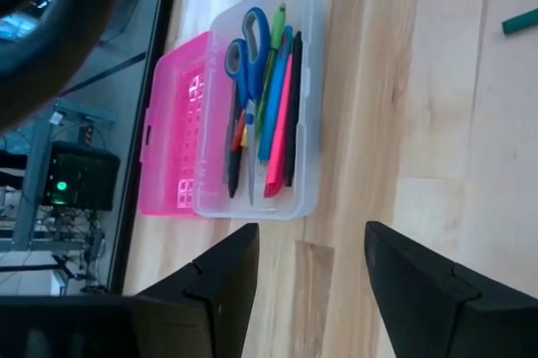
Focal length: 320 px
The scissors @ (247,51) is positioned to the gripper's left.
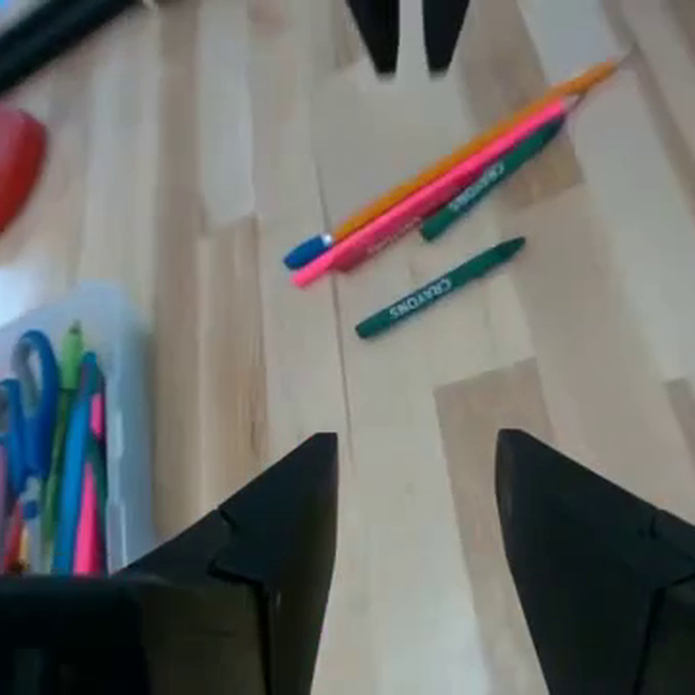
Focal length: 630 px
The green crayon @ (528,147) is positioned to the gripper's right.
